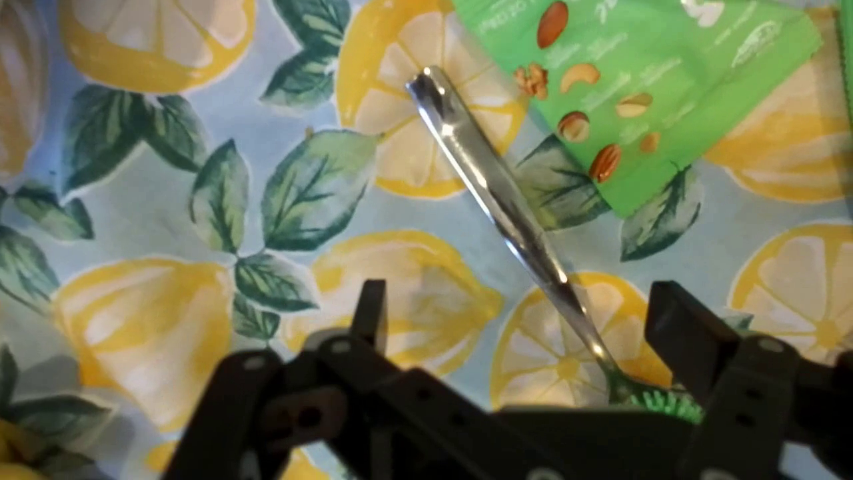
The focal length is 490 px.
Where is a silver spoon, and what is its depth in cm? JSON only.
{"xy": [472, 155], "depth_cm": 18.5}
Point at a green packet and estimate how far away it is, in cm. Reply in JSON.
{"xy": [644, 74], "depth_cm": 16.6}
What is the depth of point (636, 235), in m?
0.19
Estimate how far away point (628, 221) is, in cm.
18.7
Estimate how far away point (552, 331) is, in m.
0.20
